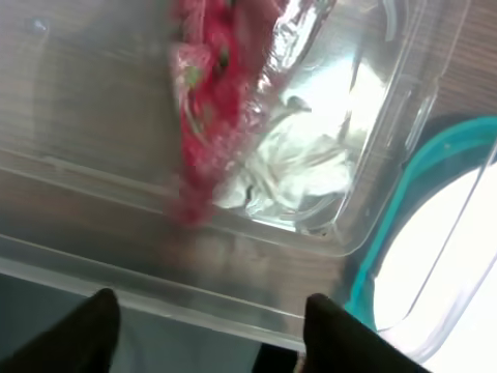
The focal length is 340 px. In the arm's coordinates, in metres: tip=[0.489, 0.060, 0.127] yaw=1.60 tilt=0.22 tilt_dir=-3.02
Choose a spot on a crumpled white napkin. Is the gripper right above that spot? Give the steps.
Crumpled white napkin: pixel (296, 170)
Where the gripper would land: (216, 194)
Offset right in the image: about 0.041 m
Offset up in the image: about 0.025 m
Image right, in the arm's axes = (cos(yaw), sin(yaw)) = (cos(1.60), sin(1.60)) = (-0.029, 1.000)
Image up, in the arm's axes = (-sin(yaw), cos(yaw)) = (-1.000, -0.029)
Move = offset right * image right + offset up * image up = 0.041 * (-0.029, 1.000) + 0.025 * (-1.000, -0.029) = (-0.026, 0.040) m
New position = tip + move = (0.489, 0.060) + (-0.026, 0.040) = (0.463, 0.100) m
Length of the move = sqrt((-0.026)^2 + 0.040^2) = 0.048 m
Lined up (within 0.02 m)? 0.048 >= 0.02, so no
